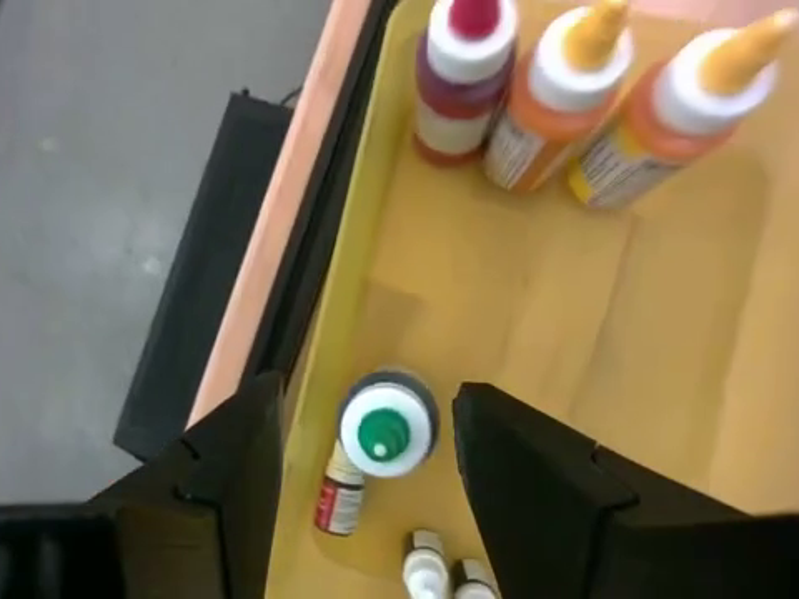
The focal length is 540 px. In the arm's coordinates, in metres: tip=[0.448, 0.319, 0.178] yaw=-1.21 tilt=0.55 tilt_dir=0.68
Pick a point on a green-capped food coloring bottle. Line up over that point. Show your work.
Green-capped food coloring bottle: pixel (383, 436)
Where the gripper would land: (394, 398)
Gap right in the image ~ -0.003 m
Gap up in the image ~ -0.011 m
Image right, in the arm's axes = (cos(yaw), sin(yaw)) = (cos(-1.21), sin(-1.21)) = (0.353, -0.936)
Image up, in the arm's axes = (-sin(yaw), cos(yaw)) = (0.936, 0.353)
Move = gap right * image right + gap up * image up = -0.003 * (0.353, -0.936) + (-0.011) * (0.936, 0.353) = (-0.011, -0.001) m
Goal = tip + move = (0.448, 0.319) + (-0.011, -0.001) = (0.437, 0.318) m
Length of the move = sqrt((-0.011)**2 + (-0.001)**2) = 0.011 m
Lined up before the move (within 0.02 m)? 0.011 < 0.02, so yes
